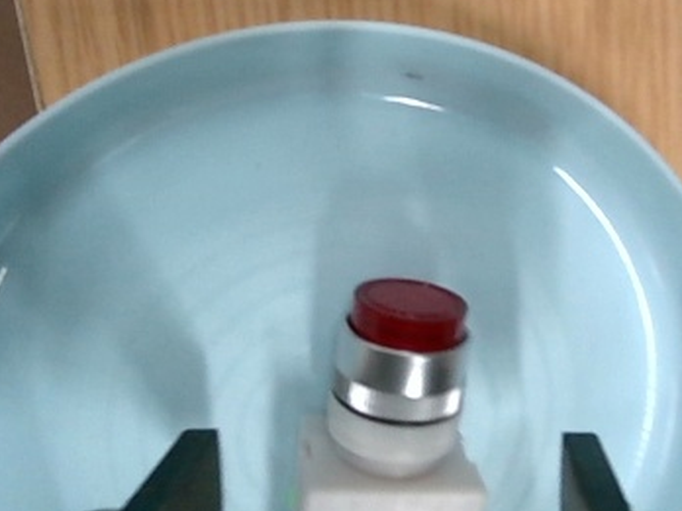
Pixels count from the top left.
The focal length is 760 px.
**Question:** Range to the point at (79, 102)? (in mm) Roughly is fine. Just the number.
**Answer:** 135

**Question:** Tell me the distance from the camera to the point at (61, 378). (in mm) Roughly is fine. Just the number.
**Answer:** 170

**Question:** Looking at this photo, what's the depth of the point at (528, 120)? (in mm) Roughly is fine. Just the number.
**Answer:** 152

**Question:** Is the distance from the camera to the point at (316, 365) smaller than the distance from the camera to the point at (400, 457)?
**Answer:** no

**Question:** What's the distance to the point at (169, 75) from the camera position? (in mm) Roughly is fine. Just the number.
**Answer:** 138

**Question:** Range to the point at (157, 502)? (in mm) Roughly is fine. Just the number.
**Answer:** 133

